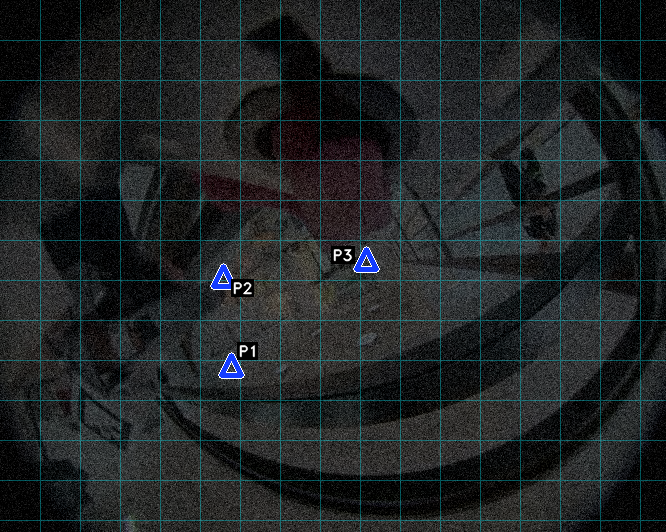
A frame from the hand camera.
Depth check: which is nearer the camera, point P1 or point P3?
Point P1.
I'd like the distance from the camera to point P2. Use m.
2.36 meters.
